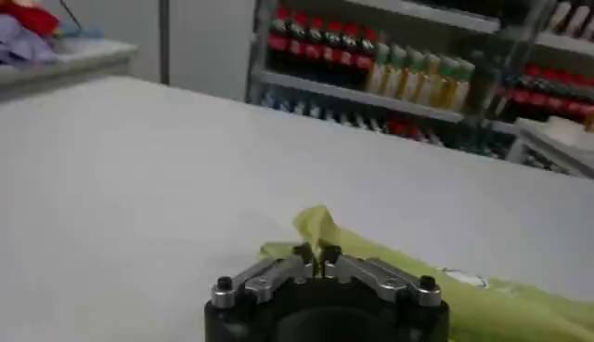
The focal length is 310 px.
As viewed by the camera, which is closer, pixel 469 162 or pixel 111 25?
pixel 469 162

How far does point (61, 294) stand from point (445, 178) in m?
0.507

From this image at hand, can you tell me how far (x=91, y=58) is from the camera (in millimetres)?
738

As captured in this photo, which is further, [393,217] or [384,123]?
[384,123]

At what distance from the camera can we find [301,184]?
0.397 meters

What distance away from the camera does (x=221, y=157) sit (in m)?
0.418

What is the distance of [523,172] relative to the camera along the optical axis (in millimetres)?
605

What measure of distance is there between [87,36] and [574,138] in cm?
157.6

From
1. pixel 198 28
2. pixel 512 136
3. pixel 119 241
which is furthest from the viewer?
pixel 198 28

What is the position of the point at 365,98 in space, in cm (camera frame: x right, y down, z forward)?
(28.4, -32.4, 129.1)

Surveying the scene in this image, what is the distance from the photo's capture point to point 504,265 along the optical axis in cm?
32.7

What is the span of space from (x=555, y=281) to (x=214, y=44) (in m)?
1.894

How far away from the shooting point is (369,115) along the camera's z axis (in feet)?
5.018

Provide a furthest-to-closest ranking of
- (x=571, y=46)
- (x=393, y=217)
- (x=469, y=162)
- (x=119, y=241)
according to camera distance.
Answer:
(x=571, y=46), (x=469, y=162), (x=393, y=217), (x=119, y=241)

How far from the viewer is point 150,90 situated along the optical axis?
1.967 ft

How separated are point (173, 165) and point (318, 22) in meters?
1.095

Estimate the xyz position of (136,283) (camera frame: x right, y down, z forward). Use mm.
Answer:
(-117, 79, 222)

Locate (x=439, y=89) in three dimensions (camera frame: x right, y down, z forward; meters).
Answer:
(0.598, -0.360, 1.289)

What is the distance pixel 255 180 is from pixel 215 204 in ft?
0.237

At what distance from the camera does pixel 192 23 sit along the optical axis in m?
1.772

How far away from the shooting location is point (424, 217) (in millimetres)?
384

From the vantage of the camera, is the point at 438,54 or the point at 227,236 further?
the point at 438,54

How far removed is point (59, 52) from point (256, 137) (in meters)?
0.575
